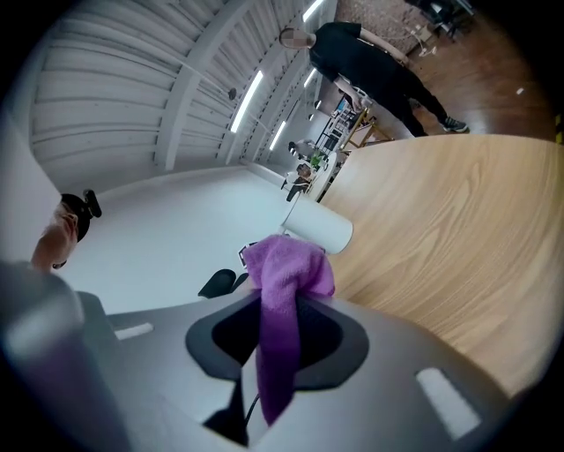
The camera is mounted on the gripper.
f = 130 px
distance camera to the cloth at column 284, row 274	94 mm
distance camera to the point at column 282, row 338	83 mm
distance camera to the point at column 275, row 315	85 mm
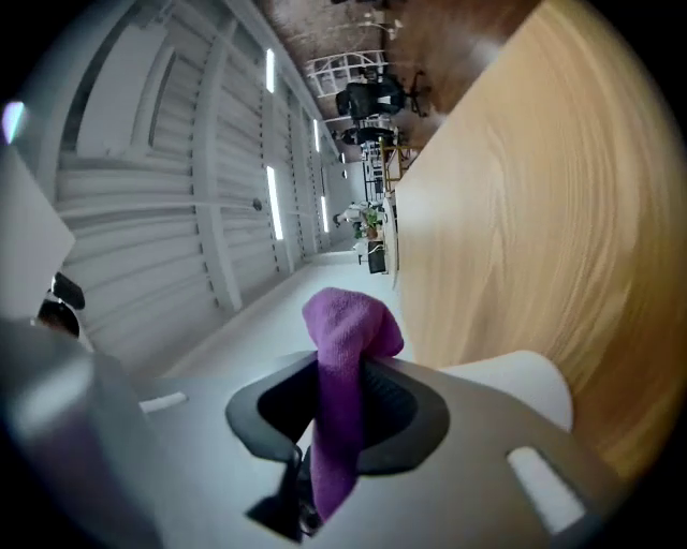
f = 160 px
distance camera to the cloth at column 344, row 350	92 mm
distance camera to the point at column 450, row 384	62 mm
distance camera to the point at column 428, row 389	61 mm
